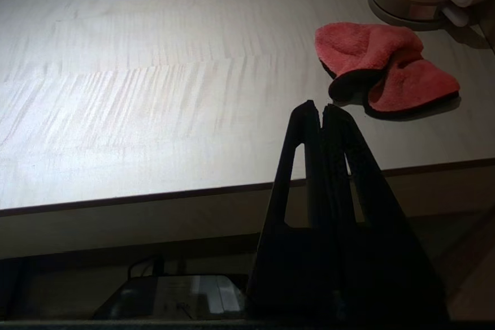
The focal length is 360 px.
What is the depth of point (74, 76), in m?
0.513
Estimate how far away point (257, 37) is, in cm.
53.7
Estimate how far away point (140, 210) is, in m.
0.436
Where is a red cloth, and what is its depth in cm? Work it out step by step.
Position in the image: (369, 52)
Opposite edges: (324, 67), (451, 75)
Size in pixels = sqrt((451 - 324)^2 + (75 - 67)^2) = 127 px
Physical size: about 15.8 cm
Distance from the camera = focal length * physical size / size in pixels = 360 * 15.8 / 127 = 44.8 cm
